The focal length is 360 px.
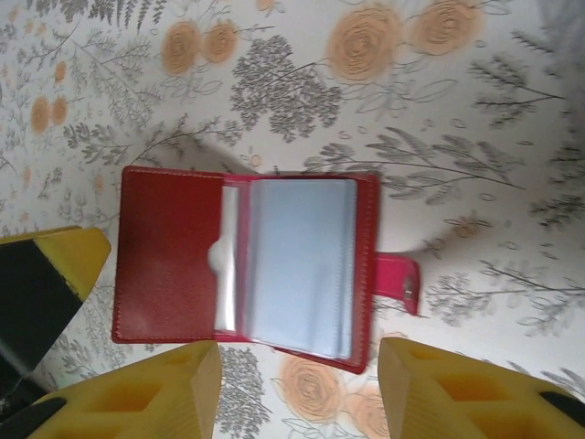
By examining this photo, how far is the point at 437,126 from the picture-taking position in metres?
0.173

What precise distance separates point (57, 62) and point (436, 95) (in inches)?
14.85

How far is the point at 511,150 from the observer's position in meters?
0.156

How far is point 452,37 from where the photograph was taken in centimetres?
16.9

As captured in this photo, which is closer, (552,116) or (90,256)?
(552,116)

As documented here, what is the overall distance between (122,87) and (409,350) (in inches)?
12.43

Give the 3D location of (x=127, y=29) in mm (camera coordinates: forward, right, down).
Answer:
(300, -143, -161)

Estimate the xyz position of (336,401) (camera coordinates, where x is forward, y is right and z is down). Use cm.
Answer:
(19.7, 2.3, 10.1)

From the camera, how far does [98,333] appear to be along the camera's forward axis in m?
0.316

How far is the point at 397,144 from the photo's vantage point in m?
0.182

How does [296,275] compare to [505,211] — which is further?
[296,275]

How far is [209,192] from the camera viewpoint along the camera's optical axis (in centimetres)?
21.9

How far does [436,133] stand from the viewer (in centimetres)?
17.3

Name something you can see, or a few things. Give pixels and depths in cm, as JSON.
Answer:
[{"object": "card holder", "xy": [242, 266], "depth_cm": 22.5}, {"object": "desk", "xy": [476, 137], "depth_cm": 16.4}]

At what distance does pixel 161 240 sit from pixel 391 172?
0.445ft

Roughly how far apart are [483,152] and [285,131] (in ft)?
0.359

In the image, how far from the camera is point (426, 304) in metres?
0.174

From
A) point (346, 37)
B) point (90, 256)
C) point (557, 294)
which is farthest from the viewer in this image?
point (346, 37)
